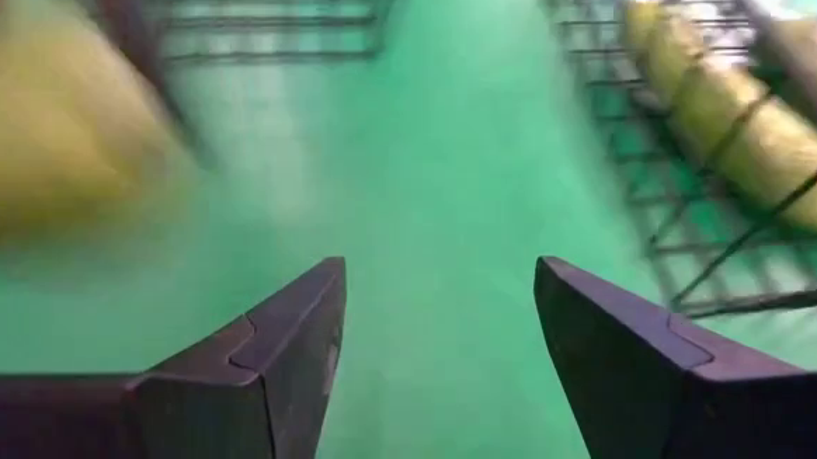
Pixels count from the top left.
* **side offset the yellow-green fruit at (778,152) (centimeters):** right: 17.1
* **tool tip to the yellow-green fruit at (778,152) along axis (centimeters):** 12.3
